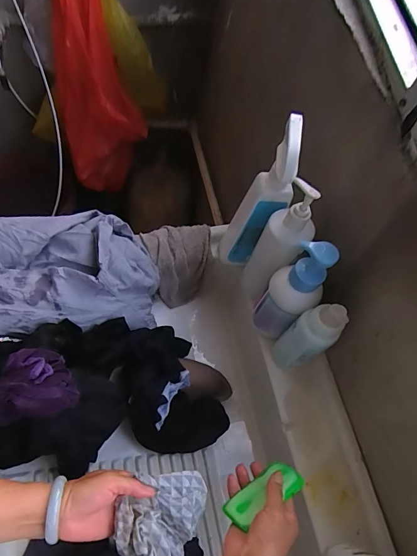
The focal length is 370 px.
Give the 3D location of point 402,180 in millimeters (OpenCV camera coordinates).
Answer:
(213, -99, 483)

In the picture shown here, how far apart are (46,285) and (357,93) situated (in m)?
0.511

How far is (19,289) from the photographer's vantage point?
0.535m

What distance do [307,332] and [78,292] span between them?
355 mm

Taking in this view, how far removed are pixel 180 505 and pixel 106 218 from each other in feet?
1.437

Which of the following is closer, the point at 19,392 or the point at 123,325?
the point at 19,392

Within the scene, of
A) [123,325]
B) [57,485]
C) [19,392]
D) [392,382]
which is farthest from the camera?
[123,325]

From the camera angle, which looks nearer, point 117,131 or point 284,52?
point 284,52

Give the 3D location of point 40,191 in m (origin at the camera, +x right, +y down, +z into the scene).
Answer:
(-0.730, -0.342, 1.563)

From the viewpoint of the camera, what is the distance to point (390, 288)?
0.492m

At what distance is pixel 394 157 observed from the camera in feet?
1.630

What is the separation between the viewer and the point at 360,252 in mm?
540

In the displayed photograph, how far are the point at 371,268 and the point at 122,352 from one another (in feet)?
1.196

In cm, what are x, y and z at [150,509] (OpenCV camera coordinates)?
(-7.1, 27.9, 39.2)

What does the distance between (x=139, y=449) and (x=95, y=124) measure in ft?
2.793

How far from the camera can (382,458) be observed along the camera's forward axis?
50.2 cm

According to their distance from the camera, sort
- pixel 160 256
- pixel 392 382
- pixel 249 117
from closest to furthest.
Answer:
pixel 392 382 < pixel 160 256 < pixel 249 117

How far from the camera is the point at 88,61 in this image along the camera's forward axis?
1.037 meters

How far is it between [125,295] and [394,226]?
386 mm

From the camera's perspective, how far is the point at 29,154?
1434mm

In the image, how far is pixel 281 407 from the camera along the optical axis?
59.1cm

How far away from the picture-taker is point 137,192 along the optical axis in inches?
53.24

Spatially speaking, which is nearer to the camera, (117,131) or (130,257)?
(130,257)
